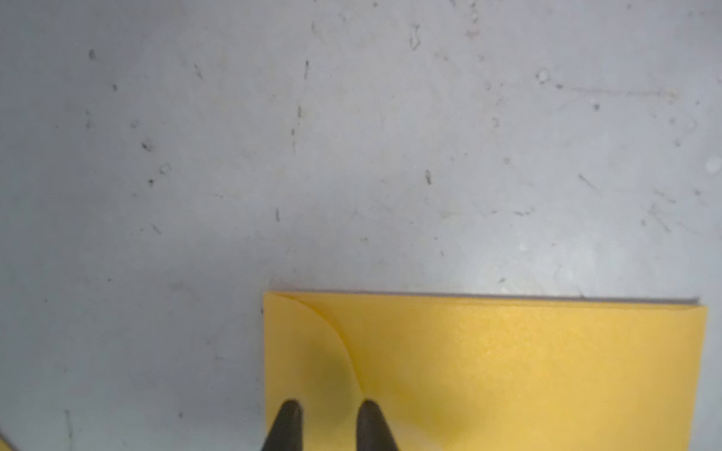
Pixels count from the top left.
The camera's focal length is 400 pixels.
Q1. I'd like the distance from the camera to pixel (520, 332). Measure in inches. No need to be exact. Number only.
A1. 4

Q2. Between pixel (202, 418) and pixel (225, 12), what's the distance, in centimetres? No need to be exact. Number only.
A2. 10

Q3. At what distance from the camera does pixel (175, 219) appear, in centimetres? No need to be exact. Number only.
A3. 10

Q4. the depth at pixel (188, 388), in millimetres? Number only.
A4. 109

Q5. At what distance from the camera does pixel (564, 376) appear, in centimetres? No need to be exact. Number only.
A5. 11

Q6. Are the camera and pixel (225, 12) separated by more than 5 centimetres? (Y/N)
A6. Y

